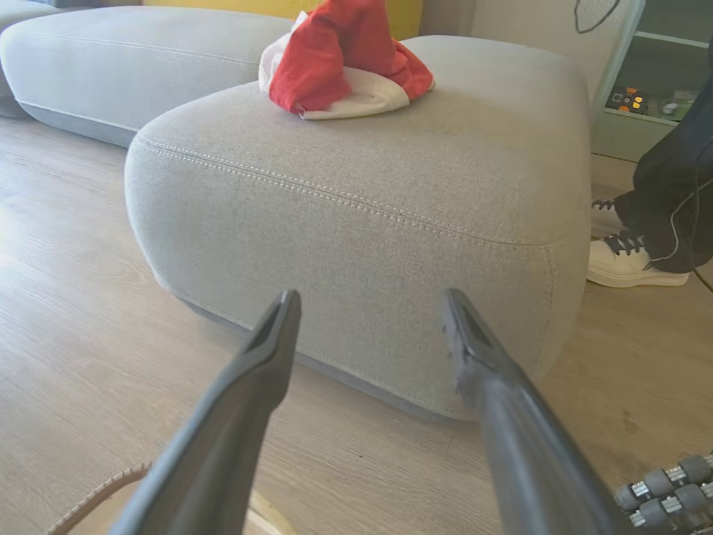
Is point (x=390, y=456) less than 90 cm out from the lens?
Yes.
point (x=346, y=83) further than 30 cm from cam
Yes.
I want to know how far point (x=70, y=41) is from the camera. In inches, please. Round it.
Roughly 38 in.
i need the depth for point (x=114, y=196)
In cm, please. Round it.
Roughly 97 cm.
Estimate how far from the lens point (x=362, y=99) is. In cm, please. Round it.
Roughly 41 cm.
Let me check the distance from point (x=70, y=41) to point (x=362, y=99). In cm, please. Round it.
Roughly 103 cm.
